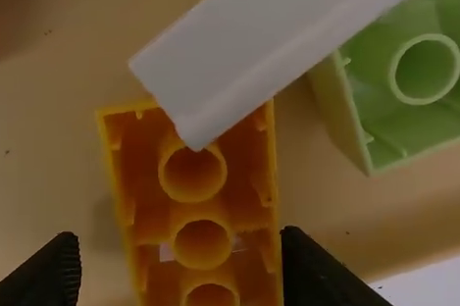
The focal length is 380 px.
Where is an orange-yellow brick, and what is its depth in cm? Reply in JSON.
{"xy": [201, 246], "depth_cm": 8.3}
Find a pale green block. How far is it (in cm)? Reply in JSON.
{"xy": [434, 83], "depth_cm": 7.3}
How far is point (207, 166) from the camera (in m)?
0.08
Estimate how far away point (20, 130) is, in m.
0.10
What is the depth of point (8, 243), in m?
0.10
